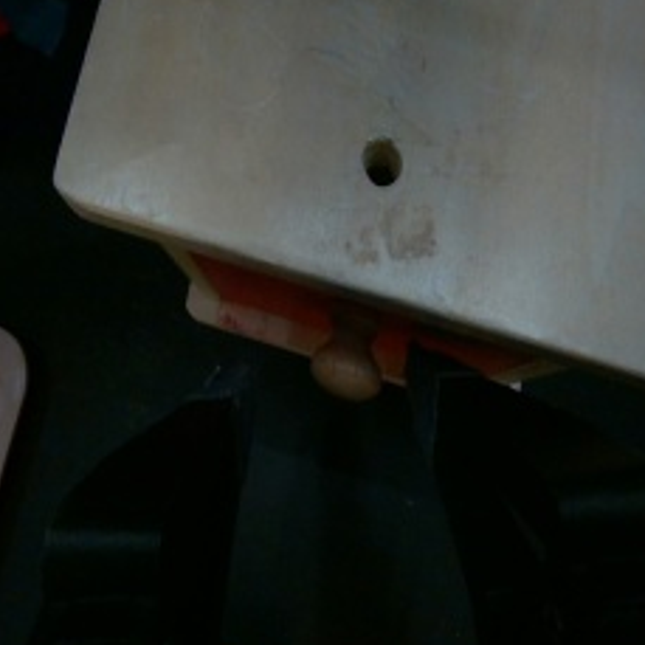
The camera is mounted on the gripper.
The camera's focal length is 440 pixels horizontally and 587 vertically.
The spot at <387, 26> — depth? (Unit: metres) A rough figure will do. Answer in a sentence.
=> Measured from the camera, the spot at <387, 26> is 0.11 metres away.
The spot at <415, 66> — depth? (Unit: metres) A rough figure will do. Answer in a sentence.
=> Measured from the camera, the spot at <415, 66> is 0.11 metres away.
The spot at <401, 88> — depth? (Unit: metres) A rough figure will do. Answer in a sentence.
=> Measured from the camera, the spot at <401, 88> is 0.11 metres away.
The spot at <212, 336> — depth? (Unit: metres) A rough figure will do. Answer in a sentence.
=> Measured from the camera, the spot at <212, 336> is 0.22 metres away.
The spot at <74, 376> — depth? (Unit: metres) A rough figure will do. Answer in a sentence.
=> Measured from the camera, the spot at <74, 376> is 0.22 metres away.
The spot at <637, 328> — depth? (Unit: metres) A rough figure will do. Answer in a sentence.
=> Measured from the camera, the spot at <637, 328> is 0.10 metres away.
